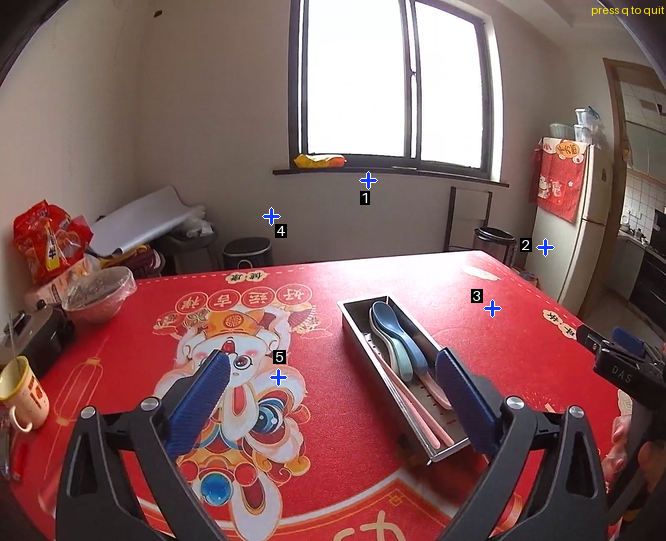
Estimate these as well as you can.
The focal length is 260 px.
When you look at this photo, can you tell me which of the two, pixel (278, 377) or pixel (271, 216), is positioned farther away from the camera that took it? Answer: Pixel (271, 216), by depth.
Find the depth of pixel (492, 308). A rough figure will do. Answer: It's 0.45 m away.
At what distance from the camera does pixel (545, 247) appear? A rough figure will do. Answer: 1.37 m.
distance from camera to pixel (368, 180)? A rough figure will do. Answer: 1.28 m or so.
